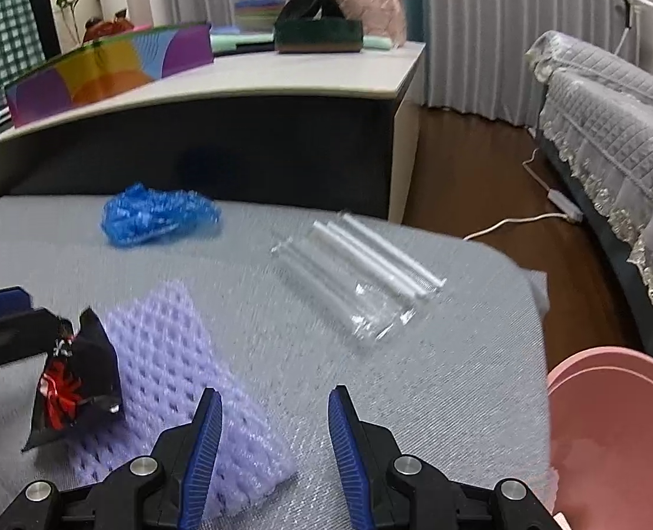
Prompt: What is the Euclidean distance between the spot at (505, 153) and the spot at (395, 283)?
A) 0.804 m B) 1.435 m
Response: B

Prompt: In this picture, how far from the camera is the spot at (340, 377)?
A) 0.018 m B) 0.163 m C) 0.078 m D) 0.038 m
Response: B

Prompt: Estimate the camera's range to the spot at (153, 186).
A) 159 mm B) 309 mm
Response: B

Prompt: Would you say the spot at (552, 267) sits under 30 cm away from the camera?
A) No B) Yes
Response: A

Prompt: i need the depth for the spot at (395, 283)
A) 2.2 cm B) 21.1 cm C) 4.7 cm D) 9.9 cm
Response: B

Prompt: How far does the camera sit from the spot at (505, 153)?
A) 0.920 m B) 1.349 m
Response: B

